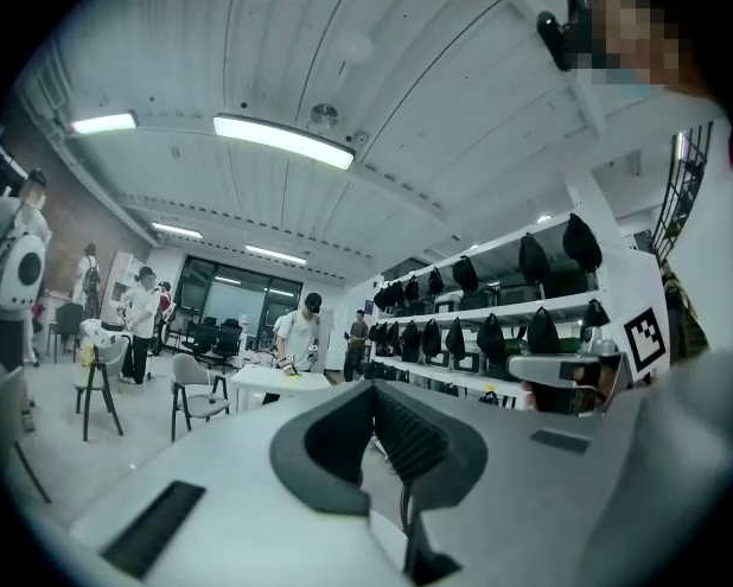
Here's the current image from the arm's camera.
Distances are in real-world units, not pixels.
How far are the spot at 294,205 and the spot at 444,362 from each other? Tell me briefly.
That's roughly 271 cm.
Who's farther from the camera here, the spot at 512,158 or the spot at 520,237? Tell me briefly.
The spot at 512,158 sits farther back.
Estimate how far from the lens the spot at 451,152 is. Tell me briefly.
Approximately 133 cm.
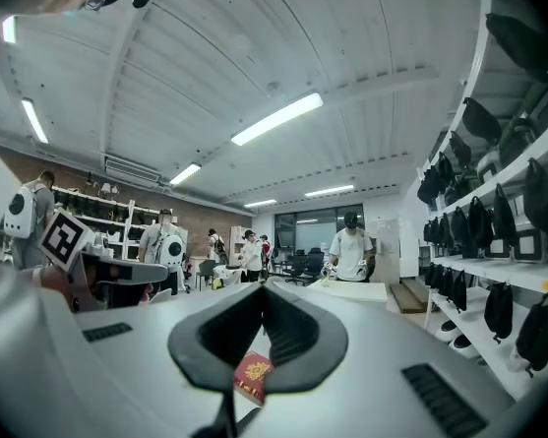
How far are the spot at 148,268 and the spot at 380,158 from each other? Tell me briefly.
That's roughly 366 cm.
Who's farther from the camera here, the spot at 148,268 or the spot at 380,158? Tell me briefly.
The spot at 380,158 sits farther back.
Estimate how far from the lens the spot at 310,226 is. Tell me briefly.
Approximately 513 cm.
